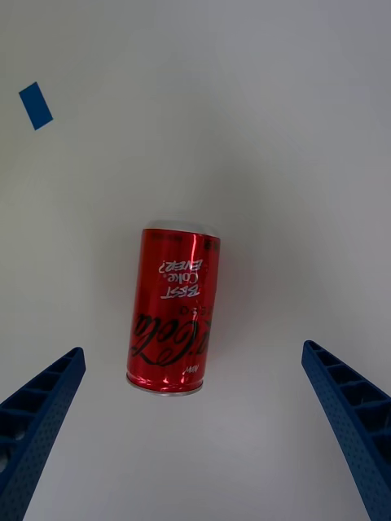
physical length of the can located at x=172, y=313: 12 cm
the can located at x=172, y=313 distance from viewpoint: 19 cm
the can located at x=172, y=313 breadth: 5 cm
